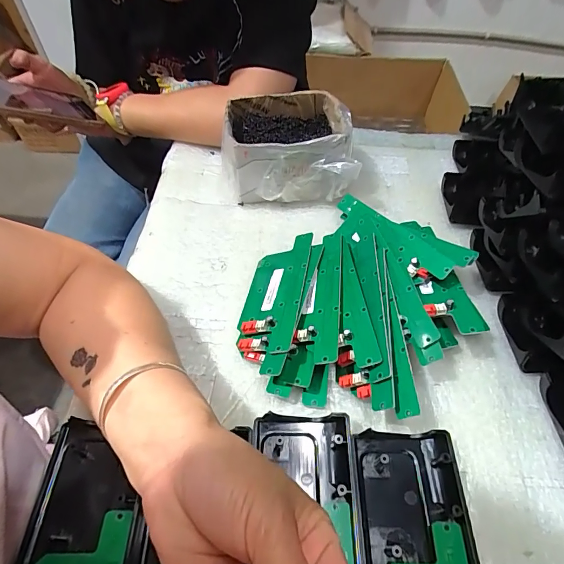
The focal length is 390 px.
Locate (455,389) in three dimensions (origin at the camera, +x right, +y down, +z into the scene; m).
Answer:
(0.141, 0.087, 0.316)

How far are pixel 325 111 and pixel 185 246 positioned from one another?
21.8 cm

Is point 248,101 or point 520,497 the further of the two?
point 248,101

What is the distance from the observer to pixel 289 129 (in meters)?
0.435

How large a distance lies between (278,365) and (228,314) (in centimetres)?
8.5

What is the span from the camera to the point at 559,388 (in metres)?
0.295

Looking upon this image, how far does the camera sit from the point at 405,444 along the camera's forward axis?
28.5 cm

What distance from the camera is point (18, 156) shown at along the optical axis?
1.665 meters

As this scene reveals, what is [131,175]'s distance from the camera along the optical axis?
0.769 meters

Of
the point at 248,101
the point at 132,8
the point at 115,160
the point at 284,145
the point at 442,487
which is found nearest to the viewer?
the point at 442,487

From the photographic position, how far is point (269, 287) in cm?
34.2

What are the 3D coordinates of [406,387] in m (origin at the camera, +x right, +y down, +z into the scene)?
(0.089, 0.075, 0.278)

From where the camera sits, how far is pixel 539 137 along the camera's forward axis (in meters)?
0.292

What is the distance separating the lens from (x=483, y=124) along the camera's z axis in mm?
469

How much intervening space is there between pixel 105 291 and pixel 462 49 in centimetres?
189.9

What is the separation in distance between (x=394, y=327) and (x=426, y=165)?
0.860 ft

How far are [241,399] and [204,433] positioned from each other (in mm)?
107

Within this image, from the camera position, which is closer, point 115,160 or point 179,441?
point 179,441

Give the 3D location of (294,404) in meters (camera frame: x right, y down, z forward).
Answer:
(0.010, 0.096, 0.307)

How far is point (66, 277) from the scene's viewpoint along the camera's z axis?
288 mm

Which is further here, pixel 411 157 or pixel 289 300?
pixel 411 157

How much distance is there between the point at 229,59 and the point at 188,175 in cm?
20.1

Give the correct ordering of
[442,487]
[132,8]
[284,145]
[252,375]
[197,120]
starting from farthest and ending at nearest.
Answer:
[132,8], [197,120], [284,145], [252,375], [442,487]
